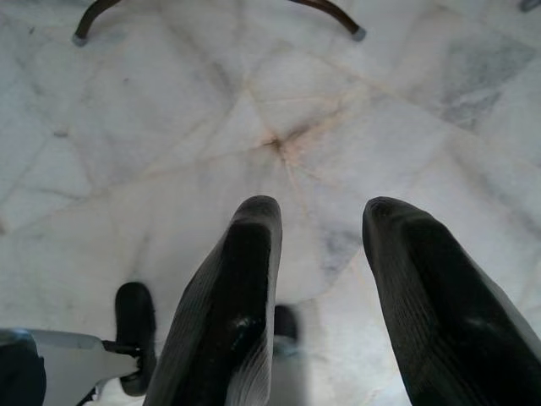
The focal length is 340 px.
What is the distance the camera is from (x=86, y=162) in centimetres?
72.5

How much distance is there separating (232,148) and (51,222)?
0.40 meters

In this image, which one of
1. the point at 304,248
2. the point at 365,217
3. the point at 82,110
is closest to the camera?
the point at 365,217

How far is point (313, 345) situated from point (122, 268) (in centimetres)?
39.5

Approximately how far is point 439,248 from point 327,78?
736 mm

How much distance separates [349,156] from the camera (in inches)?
27.50

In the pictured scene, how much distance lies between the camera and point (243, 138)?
0.72 m

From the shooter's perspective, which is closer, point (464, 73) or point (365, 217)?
point (365, 217)

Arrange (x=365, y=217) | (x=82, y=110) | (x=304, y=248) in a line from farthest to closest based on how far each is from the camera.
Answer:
(x=82, y=110), (x=304, y=248), (x=365, y=217)

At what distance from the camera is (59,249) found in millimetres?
684

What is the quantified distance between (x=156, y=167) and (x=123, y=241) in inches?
6.42

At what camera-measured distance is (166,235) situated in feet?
2.23

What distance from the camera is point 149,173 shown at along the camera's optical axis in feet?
2.33

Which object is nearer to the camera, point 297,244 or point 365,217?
point 365,217

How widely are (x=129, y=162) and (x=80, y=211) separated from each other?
0.14 m

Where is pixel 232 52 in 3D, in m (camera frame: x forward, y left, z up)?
(0.778, 0.087, 0.335)

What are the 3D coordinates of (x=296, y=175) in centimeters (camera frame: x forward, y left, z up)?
(69.3, -5.3, 4.7)

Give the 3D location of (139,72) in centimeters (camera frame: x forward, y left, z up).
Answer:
(79.7, 30.5, 29.6)

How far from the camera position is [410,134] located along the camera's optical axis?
70.5 centimetres

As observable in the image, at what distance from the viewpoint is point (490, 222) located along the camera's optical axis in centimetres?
66.0

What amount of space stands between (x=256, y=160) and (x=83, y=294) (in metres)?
0.43

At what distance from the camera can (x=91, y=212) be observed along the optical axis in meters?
0.70
